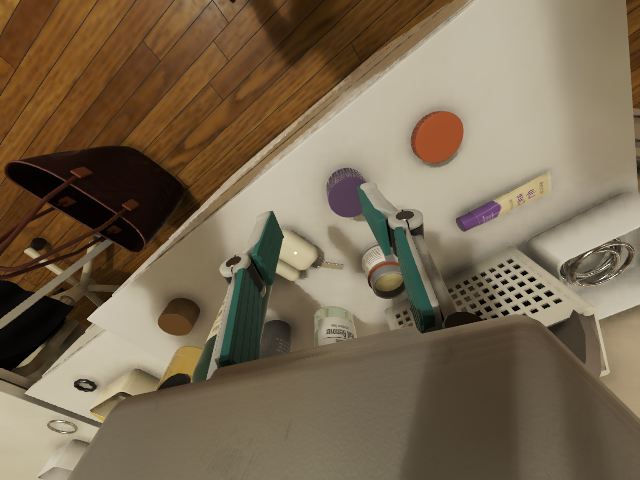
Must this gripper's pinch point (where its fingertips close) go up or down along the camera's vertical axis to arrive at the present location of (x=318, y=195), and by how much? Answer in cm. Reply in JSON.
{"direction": "up", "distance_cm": 3.8}

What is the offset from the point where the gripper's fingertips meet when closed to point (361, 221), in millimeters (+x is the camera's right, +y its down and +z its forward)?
(50, -10, 122)

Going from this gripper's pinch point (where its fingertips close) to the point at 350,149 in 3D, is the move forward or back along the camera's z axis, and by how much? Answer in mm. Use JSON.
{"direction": "forward", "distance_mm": 80}

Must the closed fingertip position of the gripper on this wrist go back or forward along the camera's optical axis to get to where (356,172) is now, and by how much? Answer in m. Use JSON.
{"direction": "forward", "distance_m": 0.077}

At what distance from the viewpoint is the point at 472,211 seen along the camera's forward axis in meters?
0.281

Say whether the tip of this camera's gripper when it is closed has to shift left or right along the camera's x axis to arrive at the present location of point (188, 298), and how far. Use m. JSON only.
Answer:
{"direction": "left", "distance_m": 0.187}

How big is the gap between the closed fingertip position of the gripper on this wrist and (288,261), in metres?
0.131

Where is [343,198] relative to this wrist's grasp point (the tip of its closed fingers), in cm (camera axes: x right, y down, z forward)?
(2.4, -2.9, 7.0)

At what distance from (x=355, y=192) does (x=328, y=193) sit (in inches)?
1.06

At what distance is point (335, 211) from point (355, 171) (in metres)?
0.047

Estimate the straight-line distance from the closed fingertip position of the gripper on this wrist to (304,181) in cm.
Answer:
11.0

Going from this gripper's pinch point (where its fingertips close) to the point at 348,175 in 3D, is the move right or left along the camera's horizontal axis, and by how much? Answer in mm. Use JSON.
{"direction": "right", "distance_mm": 28}

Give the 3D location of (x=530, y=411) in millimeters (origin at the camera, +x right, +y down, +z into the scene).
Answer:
(30, 25, 35)

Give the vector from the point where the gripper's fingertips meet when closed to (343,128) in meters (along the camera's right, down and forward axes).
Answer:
(0.023, -0.098, 0.069)

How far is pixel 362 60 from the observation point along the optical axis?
2.838 ft

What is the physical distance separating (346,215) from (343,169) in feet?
0.159

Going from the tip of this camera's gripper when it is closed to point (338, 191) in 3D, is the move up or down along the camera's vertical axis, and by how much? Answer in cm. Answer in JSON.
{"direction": "up", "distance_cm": 3.5}

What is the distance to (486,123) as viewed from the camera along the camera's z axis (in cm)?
24.3

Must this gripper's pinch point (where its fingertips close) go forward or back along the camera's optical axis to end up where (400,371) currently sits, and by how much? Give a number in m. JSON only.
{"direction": "back", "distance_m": 0.127}

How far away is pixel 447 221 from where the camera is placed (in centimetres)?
29.7
